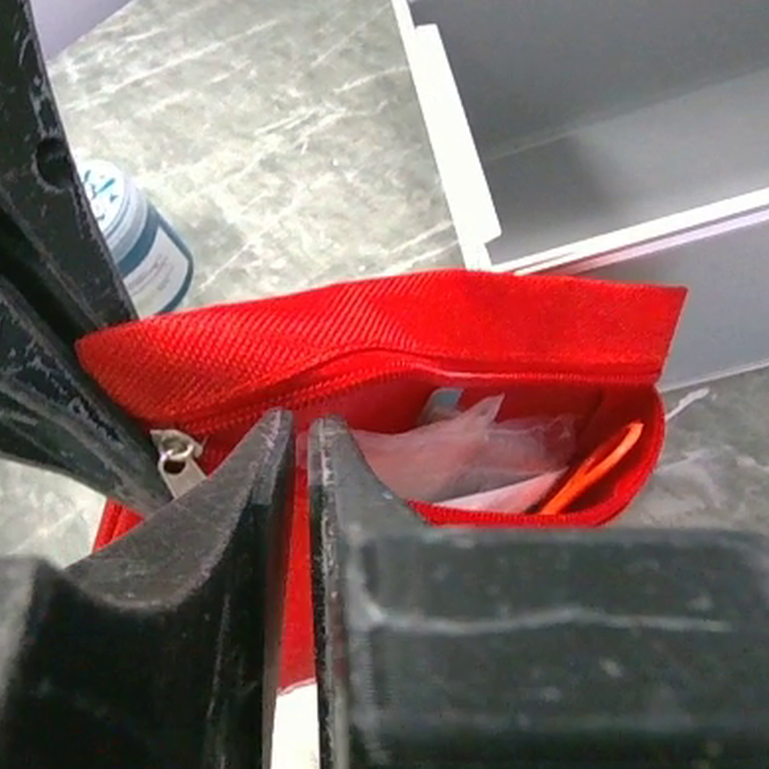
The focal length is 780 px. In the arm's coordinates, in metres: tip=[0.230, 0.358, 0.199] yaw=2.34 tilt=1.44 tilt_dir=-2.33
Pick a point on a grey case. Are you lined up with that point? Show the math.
Grey case: pixel (679, 68)
Spot straight below the gripper: (484, 617)
Error right in the picture: about 0.123 m
Error up in the picture: about 0.240 m
Picture right, in the arm's axes = (cos(yaw), sin(yaw)) = (cos(2.34), sin(2.34)) = (-0.696, 0.718)
Picture up, in the arm's axes = (-sin(yaw), cos(yaw)) = (-0.718, -0.696)
Move = error right * picture right + error up * picture up = 0.123 * (-0.696, 0.718) + 0.240 * (-0.718, -0.696) = (-0.258, -0.079) m
New position = tip + move = (0.230, 0.358) + (-0.258, -0.079) = (-0.028, 0.279) m
Distance to move = sqrt((-0.258)^2 + (-0.079)^2) = 0.270 m
Lined up (within 0.02 m)? 0.270 >= 0.02, so no
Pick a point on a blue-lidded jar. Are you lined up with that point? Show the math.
Blue-lidded jar: pixel (152, 259)
Spot straight below the gripper: (484, 617)
Error right in the picture: about -0.149 m
Error up in the picture: about 0.182 m
Picture right, in the arm's axes = (cos(yaw), sin(yaw)) = (cos(2.34), sin(2.34)) = (-0.696, 0.718)
Picture up, in the arm's axes = (-sin(yaw), cos(yaw)) = (-0.718, -0.696)
Move = error right * picture right + error up * picture up = -0.149 * (-0.696, 0.718) + 0.182 * (-0.718, -0.696) = (-0.027, -0.234) m
New position = tip + move = (0.230, 0.358) + (-0.027, -0.234) = (0.203, 0.124) m
Distance to move = sqrt((-0.027)^2 + (-0.234)^2) = 0.236 m
Lined up (within 0.02 m)? 0.236 >= 0.02, so no
